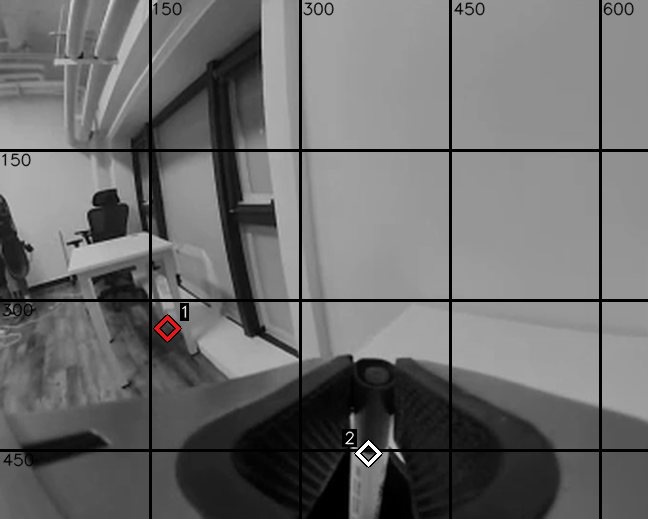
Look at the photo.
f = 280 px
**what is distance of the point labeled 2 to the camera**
11.5 centimetres

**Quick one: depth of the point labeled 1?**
227.6 centimetres

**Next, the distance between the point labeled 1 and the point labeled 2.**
256.9 centimetres

